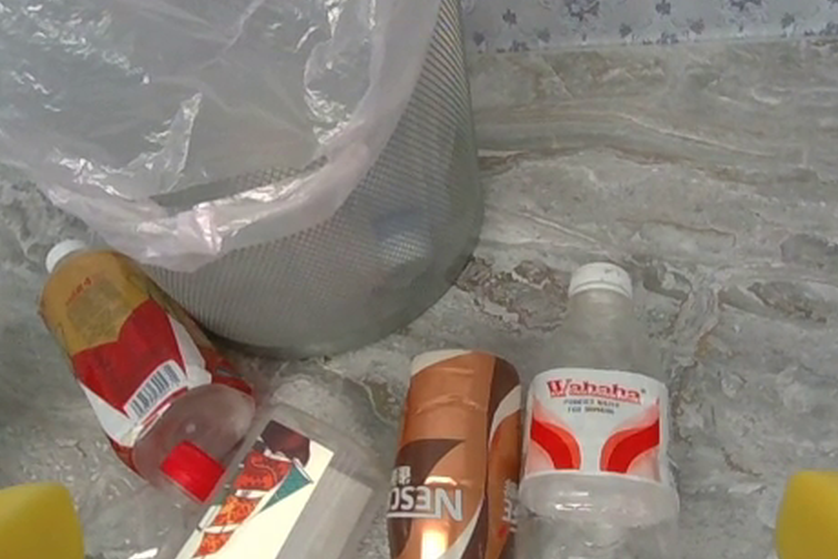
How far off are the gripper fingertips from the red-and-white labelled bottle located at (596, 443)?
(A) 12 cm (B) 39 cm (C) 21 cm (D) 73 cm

C

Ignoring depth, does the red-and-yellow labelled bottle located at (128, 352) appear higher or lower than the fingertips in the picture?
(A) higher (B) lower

A

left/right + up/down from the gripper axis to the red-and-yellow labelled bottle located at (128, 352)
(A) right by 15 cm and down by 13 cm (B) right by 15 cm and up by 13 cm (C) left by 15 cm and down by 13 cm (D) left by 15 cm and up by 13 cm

C

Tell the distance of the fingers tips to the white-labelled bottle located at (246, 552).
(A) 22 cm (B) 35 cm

A

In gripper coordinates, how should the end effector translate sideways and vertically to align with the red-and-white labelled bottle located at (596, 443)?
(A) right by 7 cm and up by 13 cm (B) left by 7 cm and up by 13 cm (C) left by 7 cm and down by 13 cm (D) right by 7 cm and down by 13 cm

D

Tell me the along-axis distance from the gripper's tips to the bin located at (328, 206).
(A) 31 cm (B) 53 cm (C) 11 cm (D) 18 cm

D

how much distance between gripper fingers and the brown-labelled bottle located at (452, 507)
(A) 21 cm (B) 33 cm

A

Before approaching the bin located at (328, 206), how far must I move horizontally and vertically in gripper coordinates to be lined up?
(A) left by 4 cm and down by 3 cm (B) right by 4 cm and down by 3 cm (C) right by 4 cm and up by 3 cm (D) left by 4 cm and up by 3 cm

A

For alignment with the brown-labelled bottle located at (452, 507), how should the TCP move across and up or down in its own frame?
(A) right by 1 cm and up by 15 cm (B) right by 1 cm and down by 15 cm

B

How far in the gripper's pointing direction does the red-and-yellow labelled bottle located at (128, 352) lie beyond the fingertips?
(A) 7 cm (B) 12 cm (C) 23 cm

C

